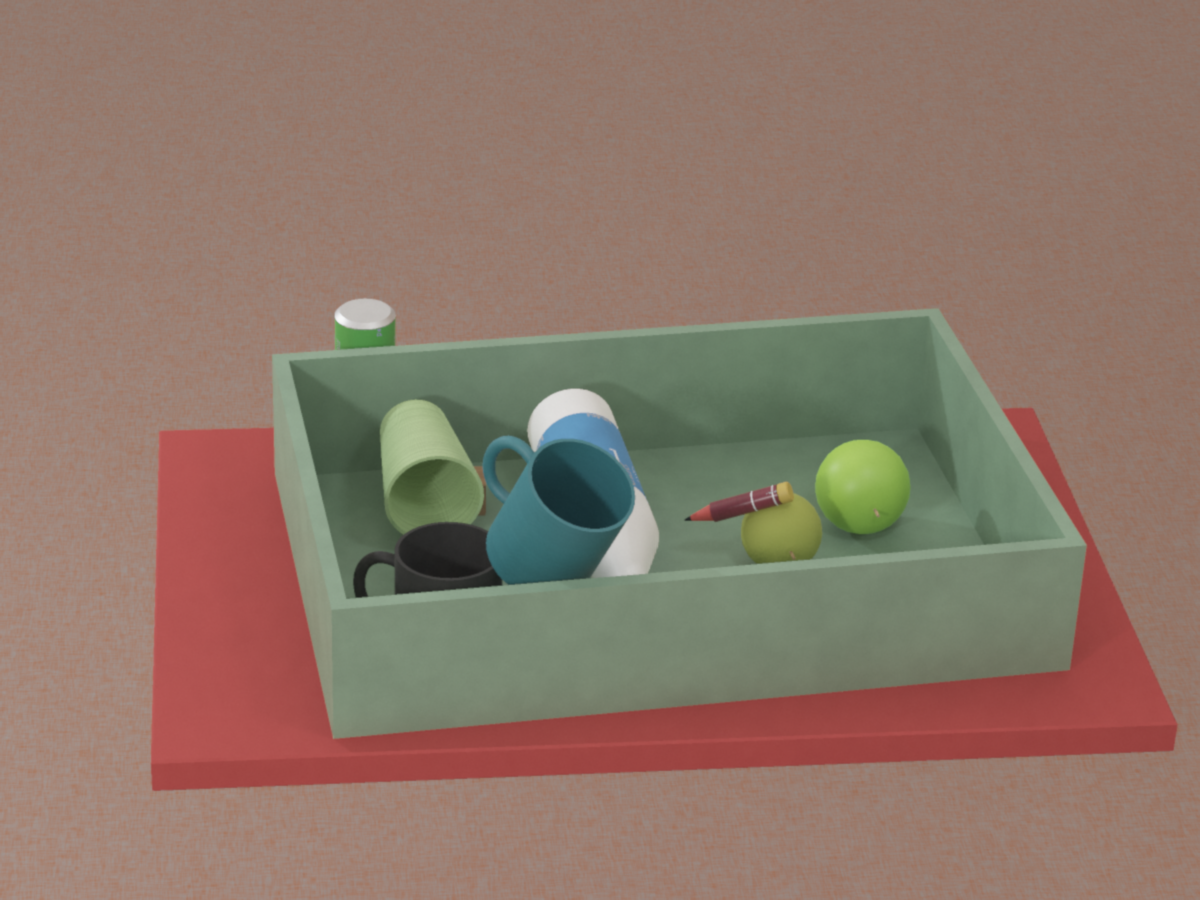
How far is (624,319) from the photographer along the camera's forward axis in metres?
4.442

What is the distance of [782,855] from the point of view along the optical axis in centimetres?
338.9

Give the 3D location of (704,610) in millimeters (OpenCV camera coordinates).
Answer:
(81, 125, 2395)

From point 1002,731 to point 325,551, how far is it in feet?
1.805

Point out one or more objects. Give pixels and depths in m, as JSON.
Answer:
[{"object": "cup", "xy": [426, 469], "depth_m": 2.671}, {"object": "marker", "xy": [745, 503], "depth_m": 2.565}]

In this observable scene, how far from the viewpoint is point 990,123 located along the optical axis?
5.066 meters

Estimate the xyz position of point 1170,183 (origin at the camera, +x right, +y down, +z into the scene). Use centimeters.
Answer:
(90.5, -42.3, 489.2)

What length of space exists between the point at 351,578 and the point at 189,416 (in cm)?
163.4

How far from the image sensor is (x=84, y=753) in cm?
350.7

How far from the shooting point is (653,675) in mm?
2417

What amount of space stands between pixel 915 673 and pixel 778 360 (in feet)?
1.295

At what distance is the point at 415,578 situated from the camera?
240.7 centimetres

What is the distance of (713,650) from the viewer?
241.7cm

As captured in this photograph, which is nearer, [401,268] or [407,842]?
[407,842]

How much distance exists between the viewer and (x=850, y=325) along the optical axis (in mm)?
2749

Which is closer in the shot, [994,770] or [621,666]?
[621,666]

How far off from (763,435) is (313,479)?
488 millimetres
